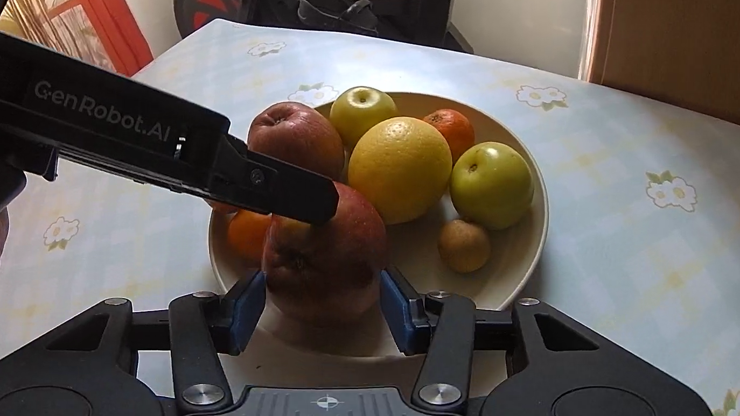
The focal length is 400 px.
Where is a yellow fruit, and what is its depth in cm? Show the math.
Location: (399, 167)
Edge pixels: (368, 130), (435, 202)
Size in pixels = √((435 − 368)² + (202 − 130)²) = 98 px
Real size ≈ 5.1 cm
Depth = focal length × real size / size in pixels = 400 × 5.1 / 98 = 20.8 cm
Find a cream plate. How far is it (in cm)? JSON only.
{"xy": [503, 276], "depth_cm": 18.6}
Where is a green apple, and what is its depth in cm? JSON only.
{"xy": [491, 178], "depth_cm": 19.4}
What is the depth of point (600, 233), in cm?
20.1
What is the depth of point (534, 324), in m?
0.076
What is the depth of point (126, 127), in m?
0.084
